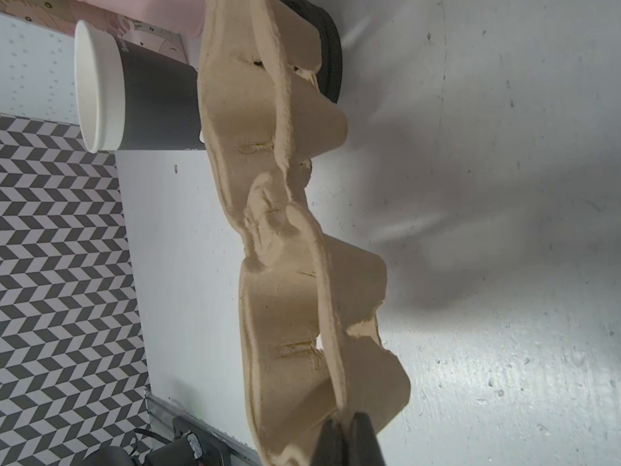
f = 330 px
Query: Could you estimate how far the spot at pixel 56,457 is from the camera?
A. 43 centimeters
B. 62 centimeters
Result: B
Query: how far is the spot at pixel 465,143 from the spot at pixel 398,195 in real life
A. 2 centimeters
B. 8 centimeters
C. 4 centimeters
D. 13 centimeters
Result: C
Query: What depth would a depth sensor at the camera report for the spot at pixel 398,195?
A. 6 centimeters
B. 18 centimeters
C. 11 centimeters
Result: B
